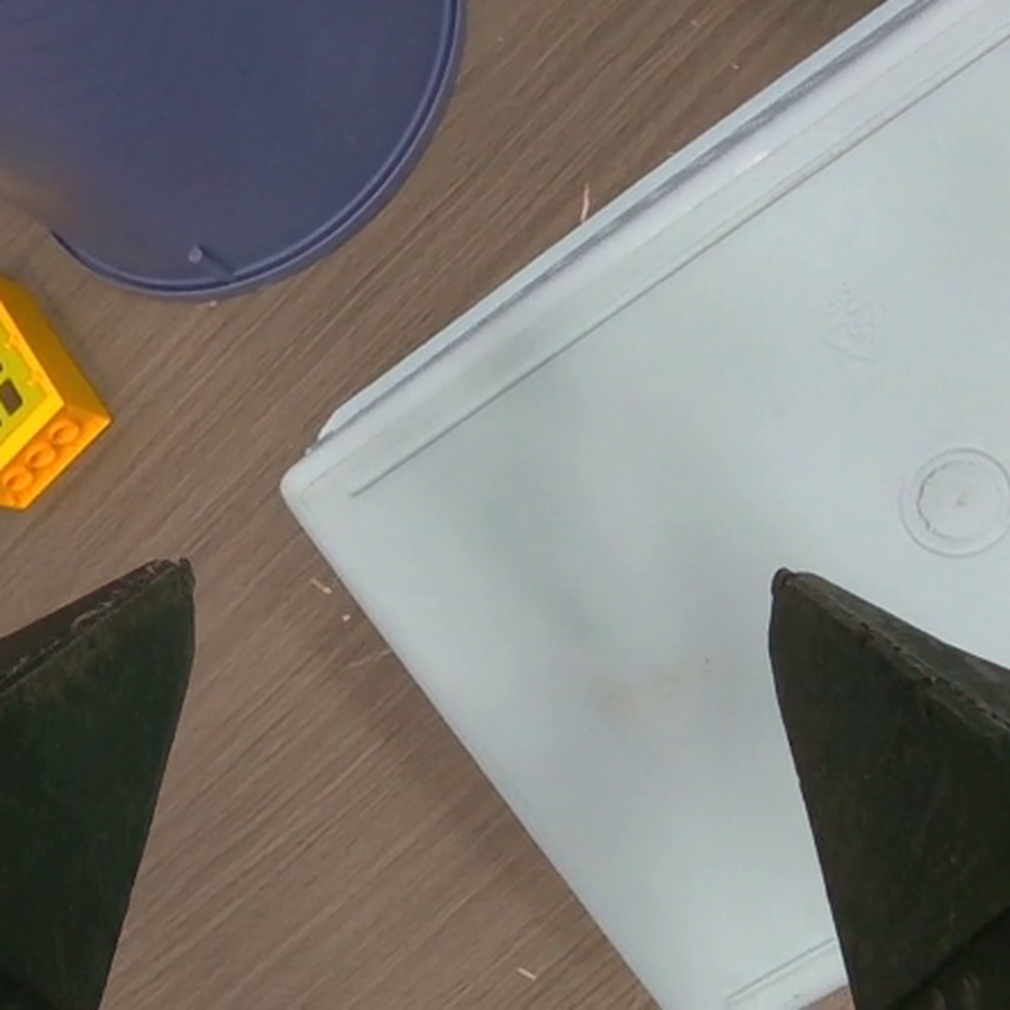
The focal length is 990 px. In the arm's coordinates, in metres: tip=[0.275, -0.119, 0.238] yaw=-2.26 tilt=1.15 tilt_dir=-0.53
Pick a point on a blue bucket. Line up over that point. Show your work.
Blue bucket: pixel (178, 76)
Where the gripper would land: (631, 643)
Gap right in the image ≈ -0.146 m
Gap up in the image ≈ 0.195 m
Image right, in the arm's axes = (cos(yaw), sin(yaw)) = (cos(-2.26), sin(-2.26)) = (-0.636, -0.772)
Image up, in the arm's axes = (-sin(yaw), cos(yaw)) = (0.772, -0.636)
Move = gap right * image right + gap up * image up = -0.146 * (-0.636, -0.772) + 0.195 * (0.772, -0.636) = (0.243, -0.011) m
Target = tip + move = (0.275, -0.119) + (0.243, -0.011) = (0.518, -0.130) m
Distance to move = sqrt(0.243^2 + (-0.011)^2) = 0.243 m
Lined up before the move (within 0.02 m)? 0.243 >= 0.02, so no
